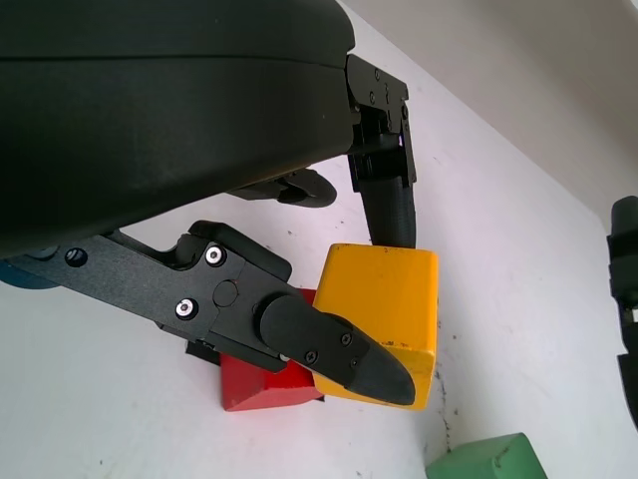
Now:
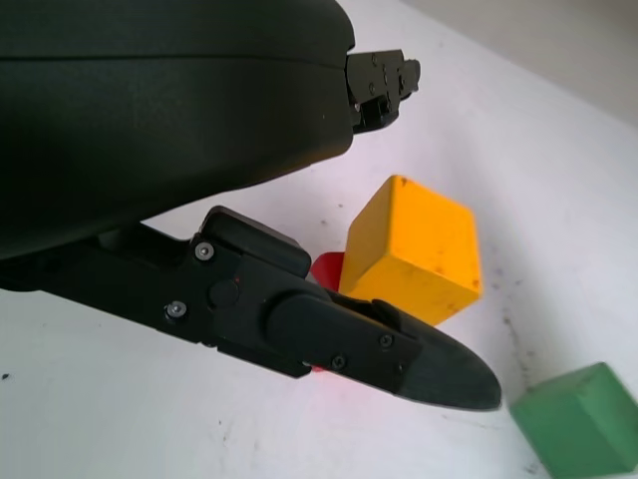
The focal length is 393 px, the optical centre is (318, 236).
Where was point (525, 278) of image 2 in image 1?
[463, 334]
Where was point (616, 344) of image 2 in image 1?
[538, 412]
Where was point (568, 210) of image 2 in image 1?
[514, 273]
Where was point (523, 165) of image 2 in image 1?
[479, 222]
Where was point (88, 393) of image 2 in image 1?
out of view
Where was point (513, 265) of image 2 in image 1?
[454, 320]
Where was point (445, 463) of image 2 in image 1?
out of view
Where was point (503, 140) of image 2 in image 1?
[465, 194]
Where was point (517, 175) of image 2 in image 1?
[472, 230]
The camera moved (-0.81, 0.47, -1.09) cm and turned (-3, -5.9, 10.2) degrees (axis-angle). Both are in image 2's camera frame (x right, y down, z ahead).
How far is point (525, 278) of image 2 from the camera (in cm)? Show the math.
In image 1: (463, 334)
Lens distortion: small
With the camera's turn undone = (463, 334) rotated by (3, 5.9, -10.2) degrees = (523, 285)
Parallax in y = 285 - 278 = 7 px, too small to triangulate
Depth by eye ≈ 33.3 cm
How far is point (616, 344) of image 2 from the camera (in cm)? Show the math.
In image 1: (538, 412)
Lens distortion: small
With the camera's turn undone = (538, 412) rotated by (3, 5.9, -10.2) degrees = (617, 352)
Parallax in y = 352 - 344 = 8 px, too small to triangulate
Depth by eye ≈ 34.1 cm
